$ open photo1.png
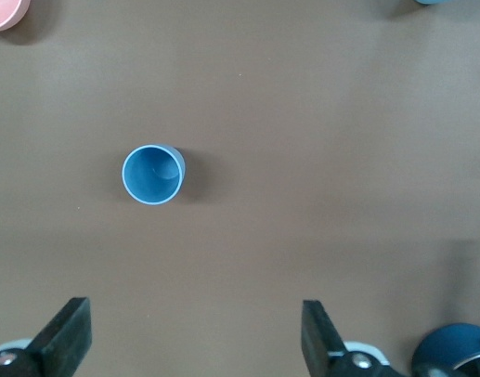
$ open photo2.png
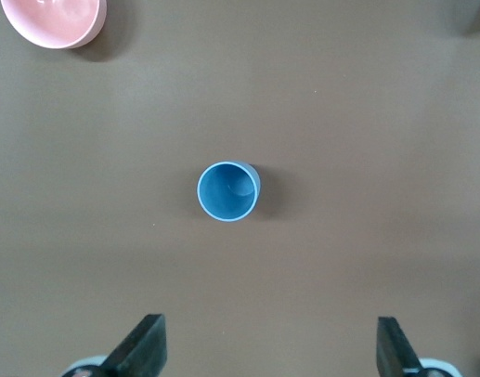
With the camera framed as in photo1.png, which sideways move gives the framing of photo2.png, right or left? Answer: left
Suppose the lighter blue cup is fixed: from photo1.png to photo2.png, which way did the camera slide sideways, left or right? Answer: left
